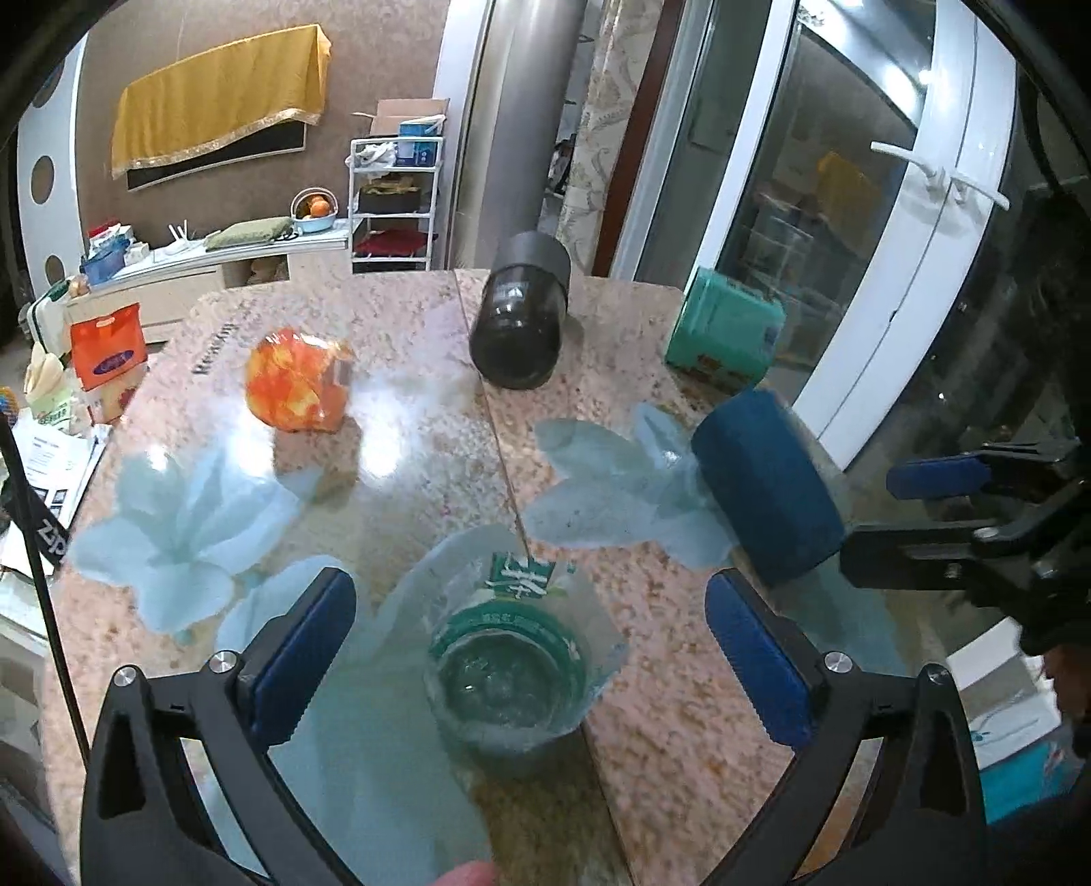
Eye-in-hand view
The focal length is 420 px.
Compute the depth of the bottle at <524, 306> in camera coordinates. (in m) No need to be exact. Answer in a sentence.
From the lens, the bottle at <524, 306> is about 0.28m away.
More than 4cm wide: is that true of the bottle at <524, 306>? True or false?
true
